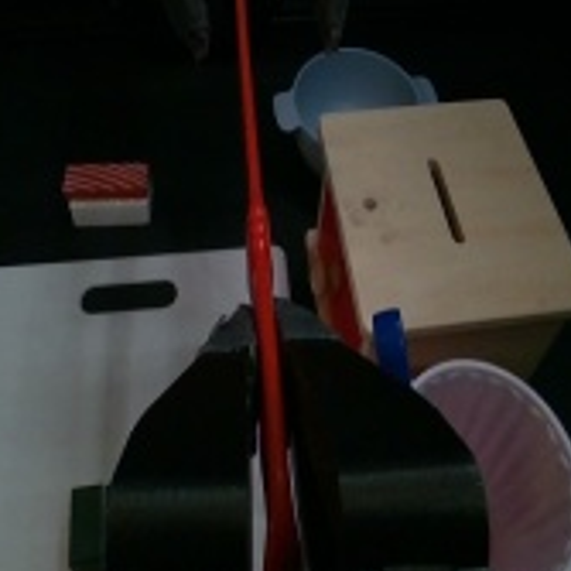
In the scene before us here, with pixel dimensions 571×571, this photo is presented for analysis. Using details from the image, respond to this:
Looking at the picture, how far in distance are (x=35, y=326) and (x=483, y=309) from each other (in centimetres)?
33.6

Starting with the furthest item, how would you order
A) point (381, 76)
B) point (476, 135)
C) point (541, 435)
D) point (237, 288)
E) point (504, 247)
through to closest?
point (381, 76) > point (237, 288) > point (476, 135) > point (504, 247) > point (541, 435)

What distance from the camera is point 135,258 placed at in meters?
0.461

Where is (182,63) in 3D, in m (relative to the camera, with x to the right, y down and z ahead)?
(-0.116, -0.187, 0.589)

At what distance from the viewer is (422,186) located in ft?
1.246

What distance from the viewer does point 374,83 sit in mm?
527

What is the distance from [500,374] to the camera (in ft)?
1.080

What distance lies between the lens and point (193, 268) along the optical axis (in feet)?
1.515

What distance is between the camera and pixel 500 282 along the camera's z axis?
1.145 feet

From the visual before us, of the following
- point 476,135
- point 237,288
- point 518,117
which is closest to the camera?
point 476,135

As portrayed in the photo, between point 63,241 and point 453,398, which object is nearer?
point 453,398

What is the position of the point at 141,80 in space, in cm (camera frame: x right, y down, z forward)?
(-15.8, -16.9, 57.1)

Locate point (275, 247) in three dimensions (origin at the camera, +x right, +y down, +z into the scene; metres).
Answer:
(-0.010, -0.025, 0.476)

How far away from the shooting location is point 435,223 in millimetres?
365

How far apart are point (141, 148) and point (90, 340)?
0.563 feet

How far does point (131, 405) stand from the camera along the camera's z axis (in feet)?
1.313

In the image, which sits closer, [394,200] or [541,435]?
[541,435]

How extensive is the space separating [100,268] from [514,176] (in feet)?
1.087

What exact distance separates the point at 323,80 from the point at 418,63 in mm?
160

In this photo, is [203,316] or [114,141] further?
[114,141]

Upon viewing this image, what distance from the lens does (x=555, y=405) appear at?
1.438ft

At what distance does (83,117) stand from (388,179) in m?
0.330

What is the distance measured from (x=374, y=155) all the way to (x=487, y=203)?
8.0 cm
